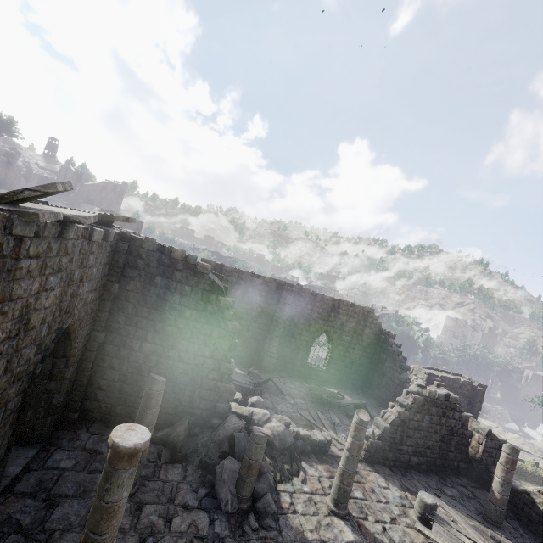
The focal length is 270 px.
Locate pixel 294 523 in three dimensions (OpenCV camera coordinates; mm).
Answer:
(711, 7692, 8273)

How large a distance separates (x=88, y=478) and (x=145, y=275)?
6.26m

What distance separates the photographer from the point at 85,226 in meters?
7.41

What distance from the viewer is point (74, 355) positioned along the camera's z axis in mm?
8469

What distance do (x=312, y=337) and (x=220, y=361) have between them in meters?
12.5

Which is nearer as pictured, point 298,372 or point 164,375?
point 164,375

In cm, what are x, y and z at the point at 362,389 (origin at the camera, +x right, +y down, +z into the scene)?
(783, 1009, 2331)

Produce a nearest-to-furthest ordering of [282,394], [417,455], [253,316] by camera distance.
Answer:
[417,455], [282,394], [253,316]

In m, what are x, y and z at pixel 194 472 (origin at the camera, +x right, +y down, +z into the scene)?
(-2.58, 6.73, 9.11)

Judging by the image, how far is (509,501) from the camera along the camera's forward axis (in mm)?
12359

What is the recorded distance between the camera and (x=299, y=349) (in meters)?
21.9

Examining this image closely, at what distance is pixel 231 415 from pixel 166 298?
5.28 metres

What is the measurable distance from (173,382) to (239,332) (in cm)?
1034

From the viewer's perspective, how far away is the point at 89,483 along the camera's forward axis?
759 cm

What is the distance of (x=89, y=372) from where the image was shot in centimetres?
956

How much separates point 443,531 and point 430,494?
7.25 feet

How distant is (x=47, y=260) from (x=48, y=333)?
2196mm

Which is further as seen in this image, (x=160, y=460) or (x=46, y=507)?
(x=160, y=460)

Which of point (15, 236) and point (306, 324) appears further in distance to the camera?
point (306, 324)

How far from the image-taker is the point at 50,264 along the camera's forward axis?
594cm

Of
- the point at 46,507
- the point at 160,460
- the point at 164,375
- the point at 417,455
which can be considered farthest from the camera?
the point at 417,455

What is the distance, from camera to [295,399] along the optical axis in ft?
56.5

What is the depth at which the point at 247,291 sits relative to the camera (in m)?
20.7
